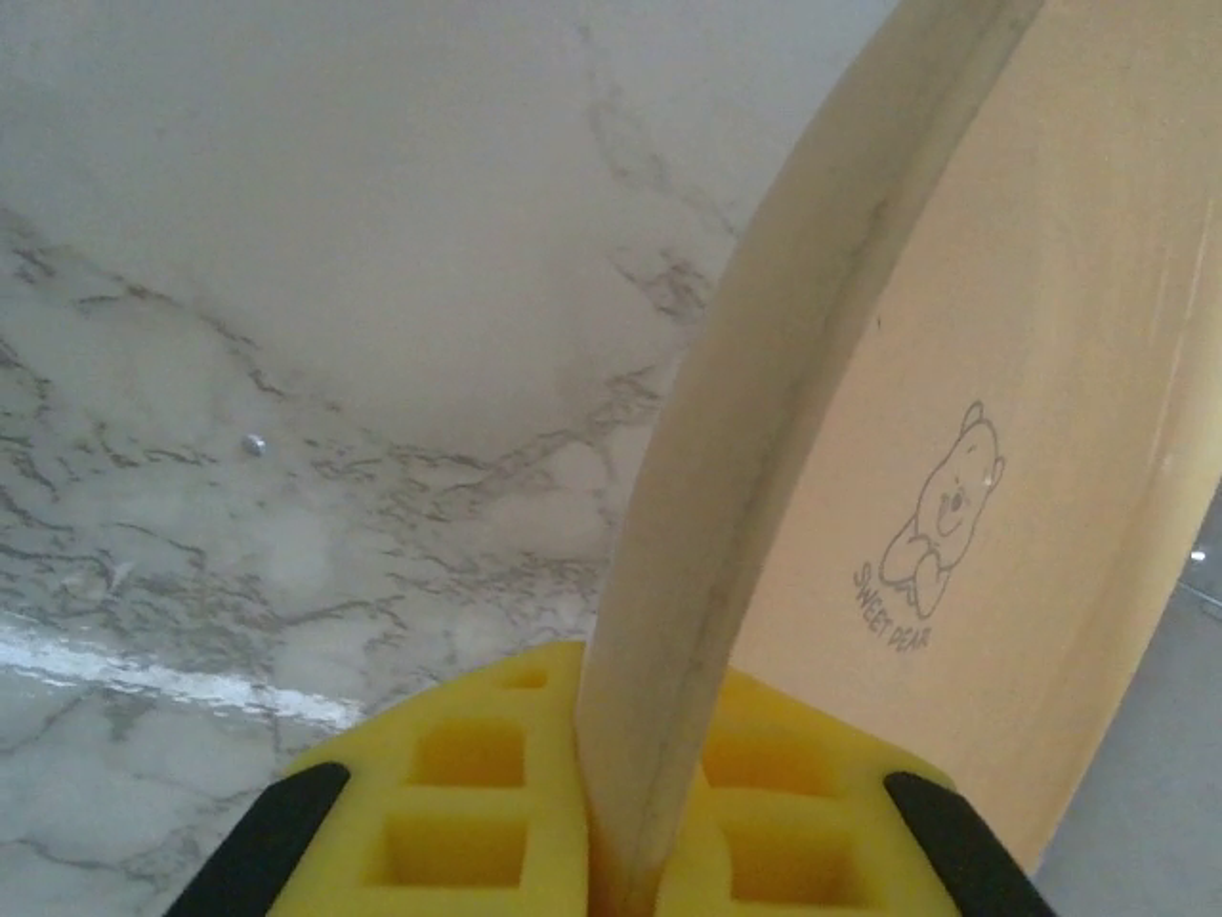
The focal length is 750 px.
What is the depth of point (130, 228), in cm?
10.1
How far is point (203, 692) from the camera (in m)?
0.13
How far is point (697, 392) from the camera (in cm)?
6.1
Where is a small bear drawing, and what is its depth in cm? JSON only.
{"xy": [930, 543], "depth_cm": 13.2}
